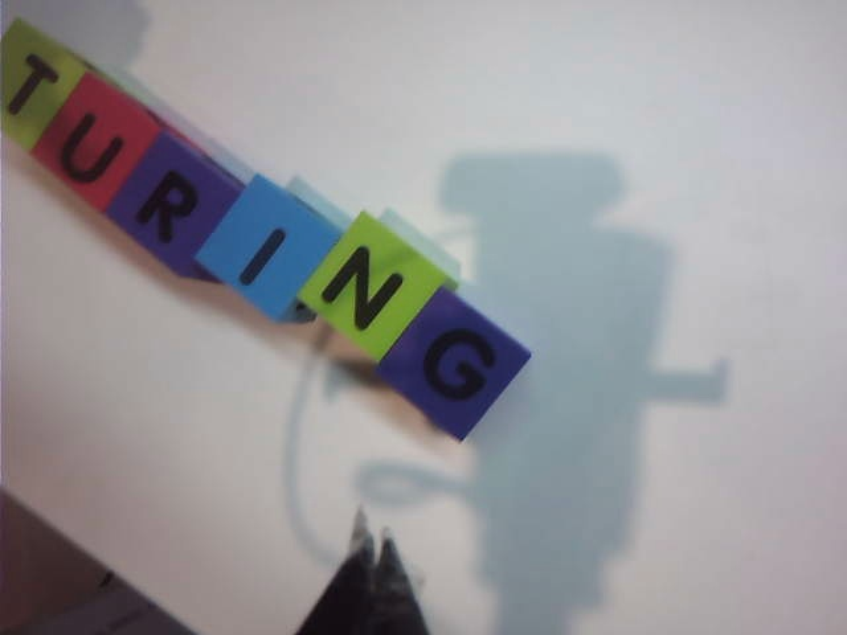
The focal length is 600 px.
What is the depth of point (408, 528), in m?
0.31
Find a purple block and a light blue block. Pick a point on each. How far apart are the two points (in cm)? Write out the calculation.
Purple block: at (454, 360), depth ≈ 26.0 cm
Light blue block: at (269, 244), depth ≈ 27.4 cm
Gap in the image plane ≈ 9.9 cm
Depth gap = 27.4 - 26.0 = 1.4 cm
Total distance = √(gap in the image plane² + depth gap²) = √(9.9² + 1.4²) = 10.0 cm
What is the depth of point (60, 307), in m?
0.35
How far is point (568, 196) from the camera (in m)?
0.30
